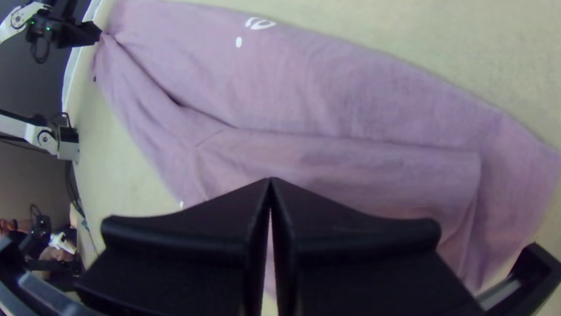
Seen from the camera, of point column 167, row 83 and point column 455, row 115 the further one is point column 167, row 83.
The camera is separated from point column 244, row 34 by 15.5 cm.
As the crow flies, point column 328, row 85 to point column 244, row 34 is 7.8 cm.
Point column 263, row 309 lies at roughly 16.3 cm from the camera.
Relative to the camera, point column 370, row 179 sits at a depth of 10.8 cm.
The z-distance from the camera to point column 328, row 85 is 12.2 cm.
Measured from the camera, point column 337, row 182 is 11.8 cm away.
